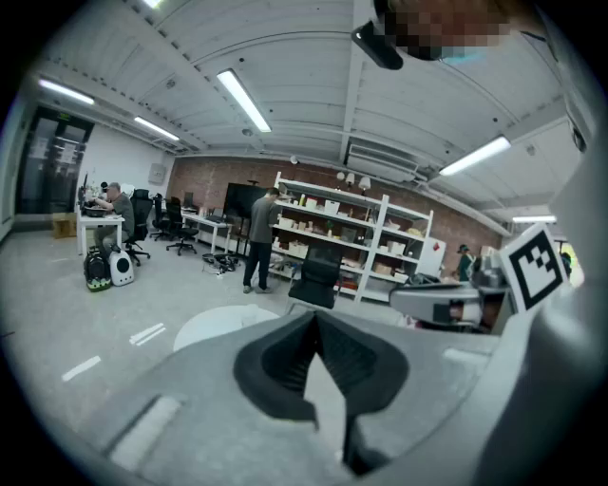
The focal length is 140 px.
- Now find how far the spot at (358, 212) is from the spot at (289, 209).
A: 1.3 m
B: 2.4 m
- A
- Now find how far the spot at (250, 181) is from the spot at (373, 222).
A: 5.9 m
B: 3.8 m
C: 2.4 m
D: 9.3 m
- C
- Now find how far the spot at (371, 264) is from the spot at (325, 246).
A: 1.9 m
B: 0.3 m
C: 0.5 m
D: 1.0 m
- D
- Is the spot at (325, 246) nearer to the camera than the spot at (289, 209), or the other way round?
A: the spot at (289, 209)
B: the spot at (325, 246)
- B
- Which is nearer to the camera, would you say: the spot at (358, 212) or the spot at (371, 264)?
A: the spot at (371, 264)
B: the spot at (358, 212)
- A
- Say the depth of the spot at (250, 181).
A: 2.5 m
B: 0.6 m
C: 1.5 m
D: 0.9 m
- A
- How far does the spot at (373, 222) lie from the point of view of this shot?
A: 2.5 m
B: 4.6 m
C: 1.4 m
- A
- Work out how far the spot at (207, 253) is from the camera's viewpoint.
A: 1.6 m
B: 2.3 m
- B
